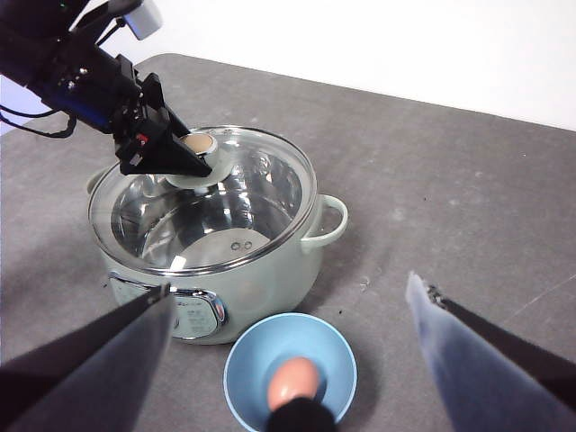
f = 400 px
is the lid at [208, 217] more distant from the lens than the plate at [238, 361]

Yes

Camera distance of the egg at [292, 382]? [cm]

37.8 cm

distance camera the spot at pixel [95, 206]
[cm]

42.6 cm

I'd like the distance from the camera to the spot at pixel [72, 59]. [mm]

315 mm

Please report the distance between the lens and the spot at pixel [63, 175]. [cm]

69.3 cm

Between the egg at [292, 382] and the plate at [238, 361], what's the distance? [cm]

5.5 cm

